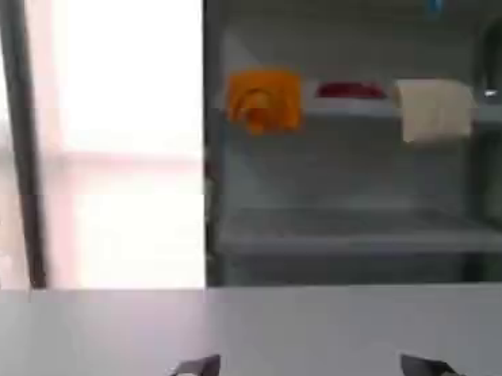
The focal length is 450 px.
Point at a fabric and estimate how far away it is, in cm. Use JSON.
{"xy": [264, 95], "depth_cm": 108.3}
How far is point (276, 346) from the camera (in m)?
0.471
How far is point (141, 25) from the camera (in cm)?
154.4
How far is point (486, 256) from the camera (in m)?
1.527
